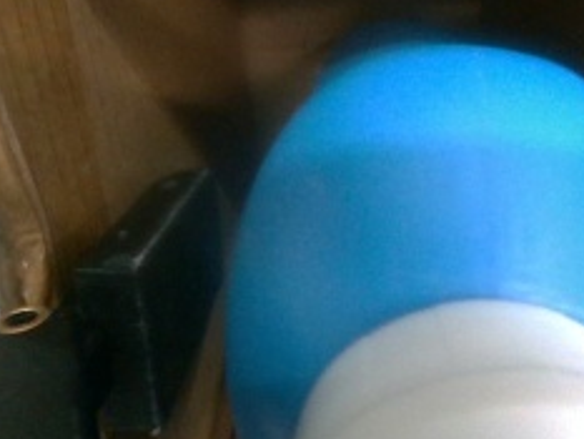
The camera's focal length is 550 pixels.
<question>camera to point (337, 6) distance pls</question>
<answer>about 209 millimetres</answer>
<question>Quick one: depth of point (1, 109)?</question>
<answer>about 63 millimetres</answer>
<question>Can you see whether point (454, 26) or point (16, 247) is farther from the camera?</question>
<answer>point (454, 26)</answer>
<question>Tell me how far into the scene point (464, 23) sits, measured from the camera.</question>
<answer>about 205 millimetres</answer>
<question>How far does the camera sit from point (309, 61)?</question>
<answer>about 219 millimetres</answer>
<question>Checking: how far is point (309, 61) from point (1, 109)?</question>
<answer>about 169 millimetres</answer>
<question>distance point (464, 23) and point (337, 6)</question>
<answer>about 51 millimetres</answer>
